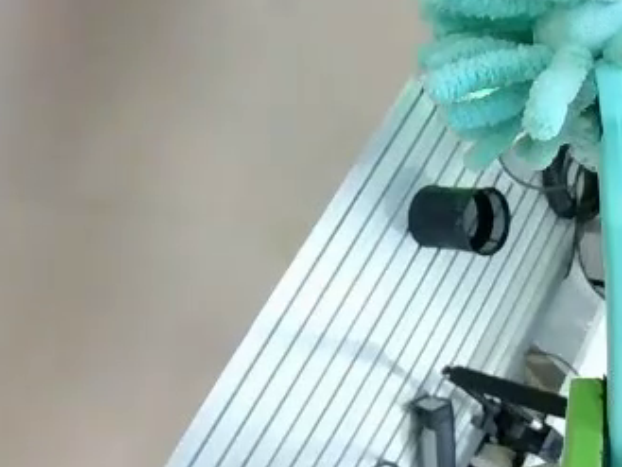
**At what distance from the camera does point (498, 33) appear? (Unit: millimetres) Leave out the unit.**
153

**At what distance from the camera does point (535, 69) appear? (Unit: millimetres) Leave out the unit.**
146

**At what distance from the camera does point (609, 439) appear? (Unit: millimetres) Leave out the unit.**
119

**At what distance from the camera does point (609, 163) appear? (Unit: millimetres) Leave out the unit.**
131

